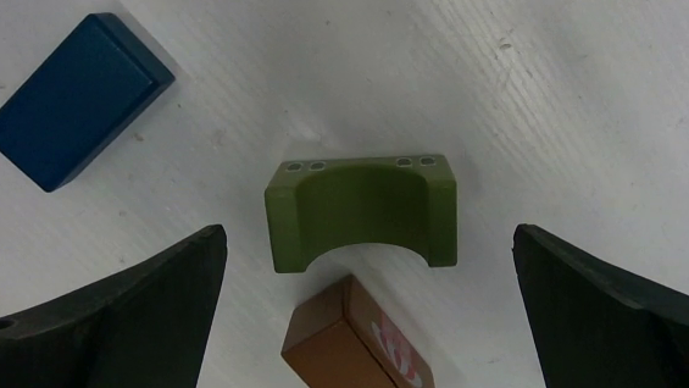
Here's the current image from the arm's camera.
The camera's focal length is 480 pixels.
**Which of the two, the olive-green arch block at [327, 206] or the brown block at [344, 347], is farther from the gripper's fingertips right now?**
The brown block.

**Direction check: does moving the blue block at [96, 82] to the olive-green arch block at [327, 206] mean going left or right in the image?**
Right.

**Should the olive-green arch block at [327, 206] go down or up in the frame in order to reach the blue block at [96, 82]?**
Up.

